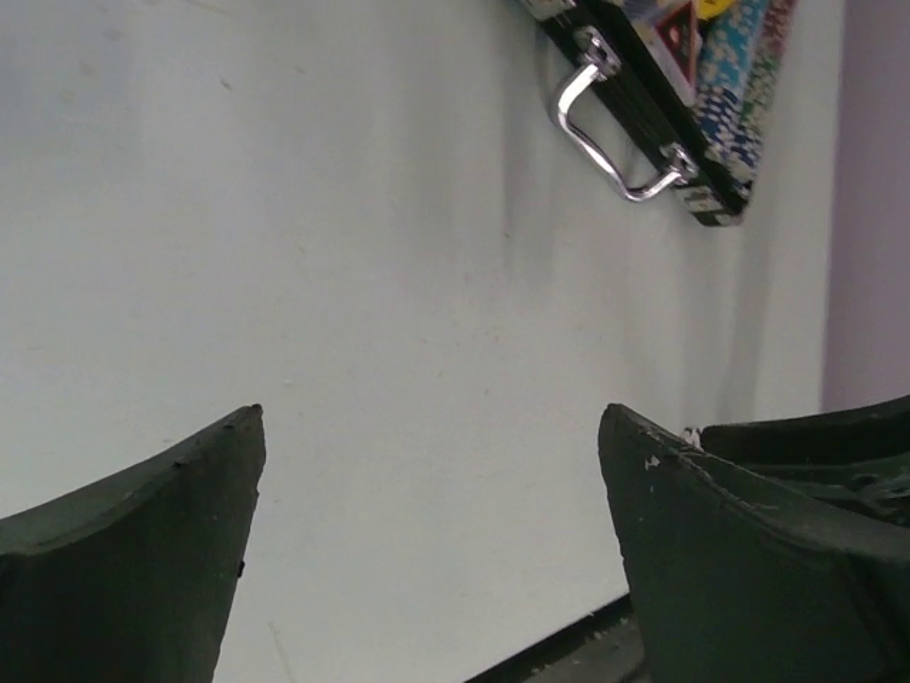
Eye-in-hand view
Query: sideways offset the case handle vs gripper
Result: right: 0.091 metres
Query: How much more must the gripper move forward for its fingers to be level with the case handle?
Result: approximately 0.243 metres
